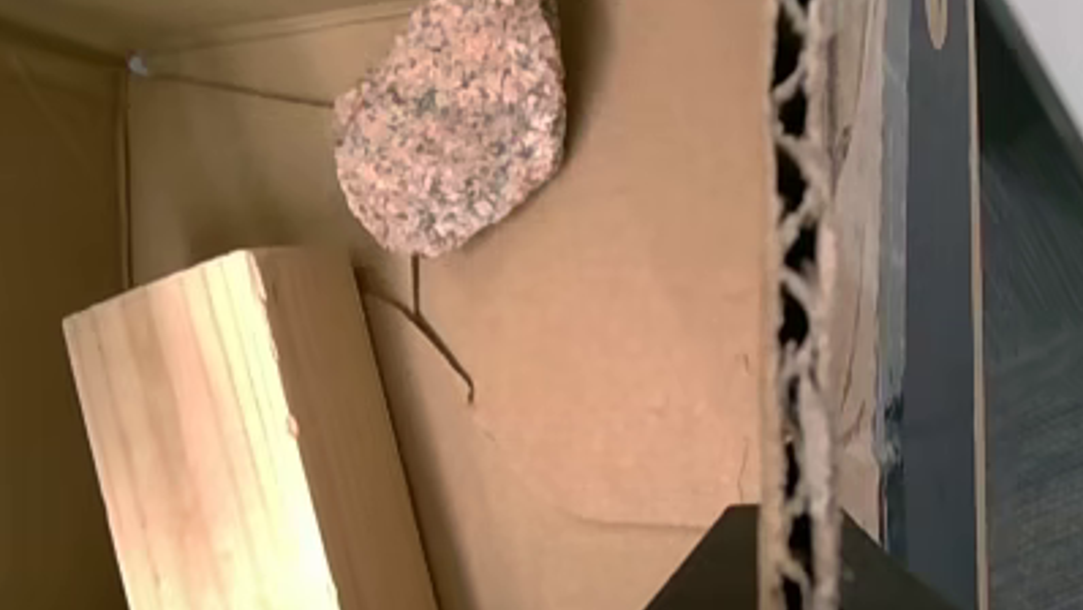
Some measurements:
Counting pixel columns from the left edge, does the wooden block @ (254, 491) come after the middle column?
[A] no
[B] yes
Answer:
A
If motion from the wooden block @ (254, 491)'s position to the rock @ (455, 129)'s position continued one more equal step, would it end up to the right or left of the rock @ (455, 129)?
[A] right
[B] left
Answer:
A
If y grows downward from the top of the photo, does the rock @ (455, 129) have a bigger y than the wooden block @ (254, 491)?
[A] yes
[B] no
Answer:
B
